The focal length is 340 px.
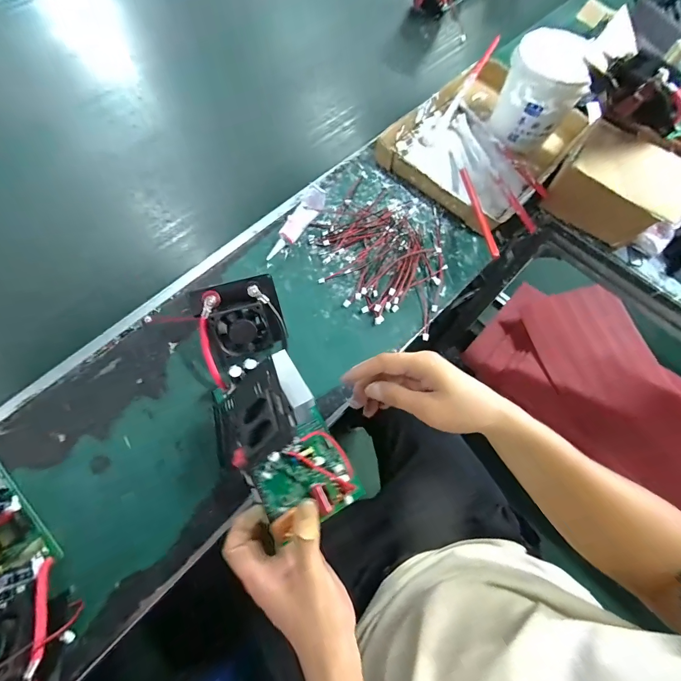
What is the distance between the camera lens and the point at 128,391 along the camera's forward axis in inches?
16.38

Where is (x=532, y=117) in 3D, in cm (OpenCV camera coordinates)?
(30.2, -35.1, 54.0)

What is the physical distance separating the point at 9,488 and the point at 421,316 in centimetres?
51.0

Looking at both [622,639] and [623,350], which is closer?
[622,639]

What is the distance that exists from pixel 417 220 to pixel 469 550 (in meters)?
0.456

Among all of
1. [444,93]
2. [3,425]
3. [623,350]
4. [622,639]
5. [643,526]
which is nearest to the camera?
[622,639]

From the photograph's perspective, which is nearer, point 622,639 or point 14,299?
point 622,639

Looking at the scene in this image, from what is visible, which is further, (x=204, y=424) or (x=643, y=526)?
(x=204, y=424)

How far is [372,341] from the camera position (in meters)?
0.447

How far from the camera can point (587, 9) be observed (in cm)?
66.5

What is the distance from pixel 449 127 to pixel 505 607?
2.249 ft

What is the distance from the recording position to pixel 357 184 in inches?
21.75

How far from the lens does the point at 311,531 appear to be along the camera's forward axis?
0.285 m

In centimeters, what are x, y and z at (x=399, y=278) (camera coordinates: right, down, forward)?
(8.1, -8.6, 47.4)

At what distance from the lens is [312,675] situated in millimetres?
263

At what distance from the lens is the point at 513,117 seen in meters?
0.554

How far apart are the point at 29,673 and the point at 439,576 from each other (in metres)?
0.383

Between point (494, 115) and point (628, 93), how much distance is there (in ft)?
0.801

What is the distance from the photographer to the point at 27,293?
2.147 ft

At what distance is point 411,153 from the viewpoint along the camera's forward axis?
580 mm

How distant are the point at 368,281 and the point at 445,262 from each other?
119 millimetres

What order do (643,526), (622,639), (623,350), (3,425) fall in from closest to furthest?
(622,639)
(643,526)
(3,425)
(623,350)

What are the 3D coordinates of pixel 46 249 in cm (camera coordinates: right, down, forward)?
(-60.7, -18.8, 70.9)
